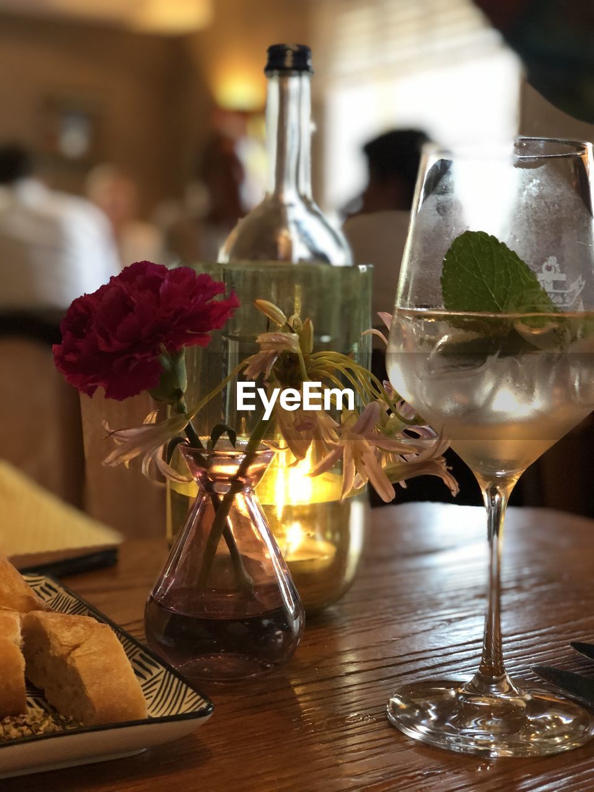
the surface at (x=450, y=304) depth (inches):
24.3
estimated depth of the green flower stem at (x=228, y=531) (inches):
27.1
the glass stem at (x=492, y=625) camera distance (inches):
25.8
the pink glass vase at (x=226, y=578) distance to camera (inches):
26.8
closer to viewer the surface at (x=404, y=83) vs the bread piece at (x=81, y=667):
bread piece at (x=81, y=667)
camera range to the wine bottle at (x=287, y=176) (inches):
33.2
